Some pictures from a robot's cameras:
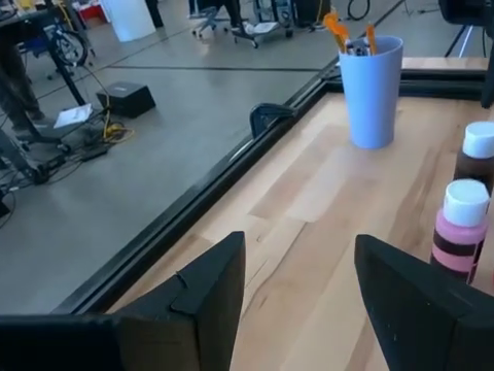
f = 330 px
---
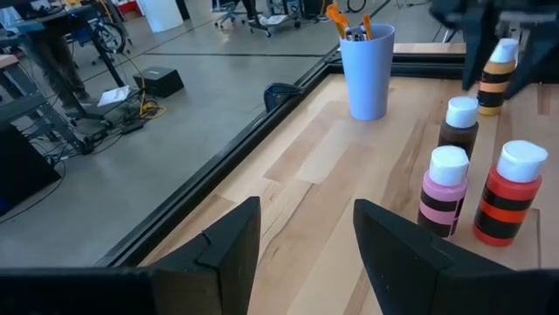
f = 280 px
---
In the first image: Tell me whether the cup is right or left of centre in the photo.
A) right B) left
A
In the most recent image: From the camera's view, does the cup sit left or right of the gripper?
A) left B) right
B
